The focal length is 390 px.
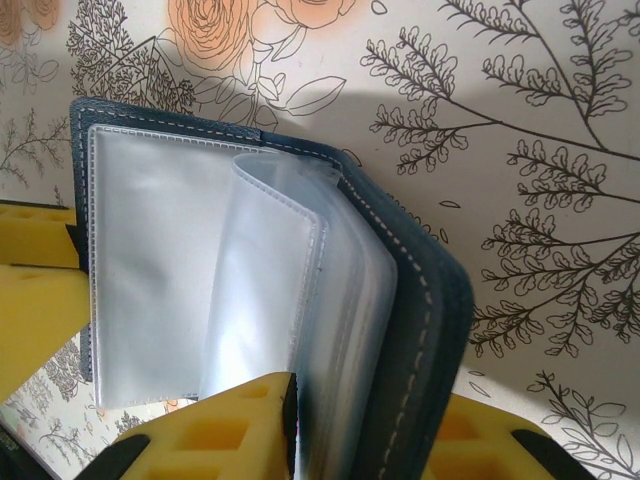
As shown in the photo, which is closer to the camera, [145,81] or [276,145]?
[276,145]

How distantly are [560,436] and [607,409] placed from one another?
0.51 inches

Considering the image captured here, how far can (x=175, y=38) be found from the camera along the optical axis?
0.133m

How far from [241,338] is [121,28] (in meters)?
0.125

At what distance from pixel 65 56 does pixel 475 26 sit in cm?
17.5

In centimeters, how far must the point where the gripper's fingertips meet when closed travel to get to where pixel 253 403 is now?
2.5

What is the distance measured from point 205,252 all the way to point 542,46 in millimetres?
104

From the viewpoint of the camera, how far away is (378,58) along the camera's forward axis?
3.81 inches

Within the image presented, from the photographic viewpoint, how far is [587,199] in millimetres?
80

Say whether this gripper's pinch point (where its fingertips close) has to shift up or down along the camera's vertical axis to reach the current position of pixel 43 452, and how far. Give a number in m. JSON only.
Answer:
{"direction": "down", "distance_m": 0.133}

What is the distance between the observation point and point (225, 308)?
12.4 centimetres

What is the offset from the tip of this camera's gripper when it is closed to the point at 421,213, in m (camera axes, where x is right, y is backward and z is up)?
(0.024, -0.006, 0.042)

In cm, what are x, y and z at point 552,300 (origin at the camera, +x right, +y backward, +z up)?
(5.2, -8.7, -1.4)

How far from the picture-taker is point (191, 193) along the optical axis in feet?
0.384

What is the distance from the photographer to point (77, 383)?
0.240m

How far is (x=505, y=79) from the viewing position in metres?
0.083

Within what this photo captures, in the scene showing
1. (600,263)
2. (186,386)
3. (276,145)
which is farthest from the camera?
(186,386)

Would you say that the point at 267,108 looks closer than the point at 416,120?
No

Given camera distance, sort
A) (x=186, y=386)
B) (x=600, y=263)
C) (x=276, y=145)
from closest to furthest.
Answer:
(x=600, y=263)
(x=276, y=145)
(x=186, y=386)

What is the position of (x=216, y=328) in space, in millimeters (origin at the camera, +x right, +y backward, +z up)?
(-35, -130, -30)

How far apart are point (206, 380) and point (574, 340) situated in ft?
0.377

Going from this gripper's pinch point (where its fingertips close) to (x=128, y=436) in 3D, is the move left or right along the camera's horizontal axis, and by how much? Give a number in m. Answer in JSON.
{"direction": "left", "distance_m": 0.033}

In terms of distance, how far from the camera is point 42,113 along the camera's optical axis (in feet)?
0.633

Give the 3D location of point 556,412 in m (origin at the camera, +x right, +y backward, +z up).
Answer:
(0.056, -0.092, -0.041)

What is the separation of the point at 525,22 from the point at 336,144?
0.051 m

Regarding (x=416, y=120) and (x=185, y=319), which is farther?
(x=185, y=319)

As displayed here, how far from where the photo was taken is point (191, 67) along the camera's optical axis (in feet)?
0.432
